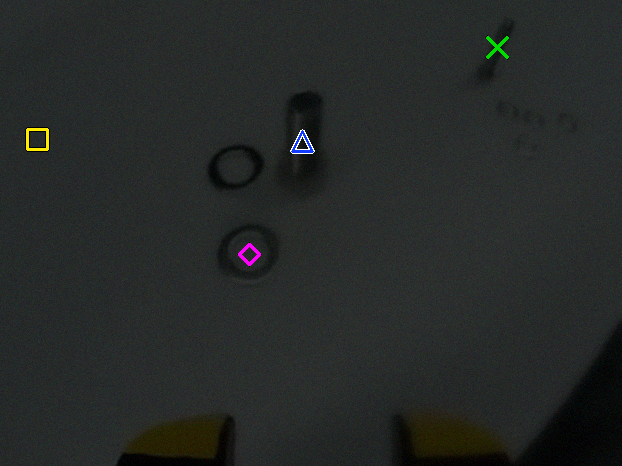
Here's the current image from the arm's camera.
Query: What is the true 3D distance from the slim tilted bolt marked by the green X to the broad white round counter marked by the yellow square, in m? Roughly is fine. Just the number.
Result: 0.35
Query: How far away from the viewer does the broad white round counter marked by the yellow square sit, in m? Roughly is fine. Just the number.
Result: 0.27
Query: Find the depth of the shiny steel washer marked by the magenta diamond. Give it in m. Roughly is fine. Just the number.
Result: 0.24
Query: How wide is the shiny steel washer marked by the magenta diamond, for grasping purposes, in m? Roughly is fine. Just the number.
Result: 0.04
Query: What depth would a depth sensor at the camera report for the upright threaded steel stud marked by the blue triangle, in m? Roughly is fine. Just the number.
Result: 0.22
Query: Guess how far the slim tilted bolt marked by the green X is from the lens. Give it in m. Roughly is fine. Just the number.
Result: 0.28
